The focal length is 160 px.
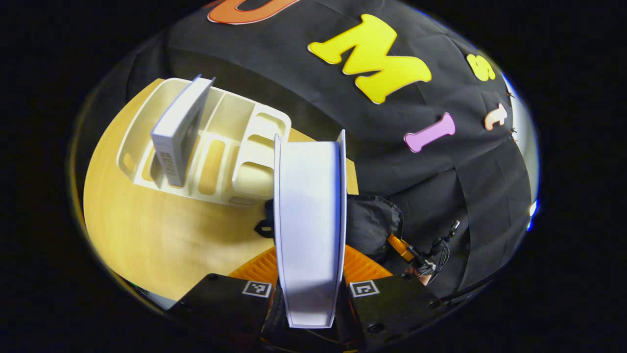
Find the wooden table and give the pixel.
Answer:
[147, 229]

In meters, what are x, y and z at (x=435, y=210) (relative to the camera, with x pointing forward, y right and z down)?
(0.706, 0.749, 0.221)

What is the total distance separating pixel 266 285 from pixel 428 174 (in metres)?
1.017

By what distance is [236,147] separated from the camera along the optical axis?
1.334ft

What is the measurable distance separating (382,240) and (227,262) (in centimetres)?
43.4

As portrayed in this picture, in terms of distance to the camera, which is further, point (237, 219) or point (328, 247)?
point (237, 219)

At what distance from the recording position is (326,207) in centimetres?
8.8

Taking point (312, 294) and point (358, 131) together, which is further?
point (358, 131)

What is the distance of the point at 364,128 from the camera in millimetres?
591

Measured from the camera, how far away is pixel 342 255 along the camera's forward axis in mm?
83

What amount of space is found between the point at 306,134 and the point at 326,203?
0.617 m

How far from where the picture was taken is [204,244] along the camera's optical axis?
26.9 cm

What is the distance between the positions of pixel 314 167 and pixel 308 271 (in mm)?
75

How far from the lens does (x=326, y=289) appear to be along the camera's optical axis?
0.264ft

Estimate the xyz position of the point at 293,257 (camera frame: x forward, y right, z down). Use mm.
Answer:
(84, -12, 55)

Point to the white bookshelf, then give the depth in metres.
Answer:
[254,141], 0.296 metres

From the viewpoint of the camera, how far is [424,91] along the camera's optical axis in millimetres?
357

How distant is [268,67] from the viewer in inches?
12.91

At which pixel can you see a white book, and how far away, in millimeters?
(308,211), 87 millimeters

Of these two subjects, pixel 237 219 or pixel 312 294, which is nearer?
pixel 312 294
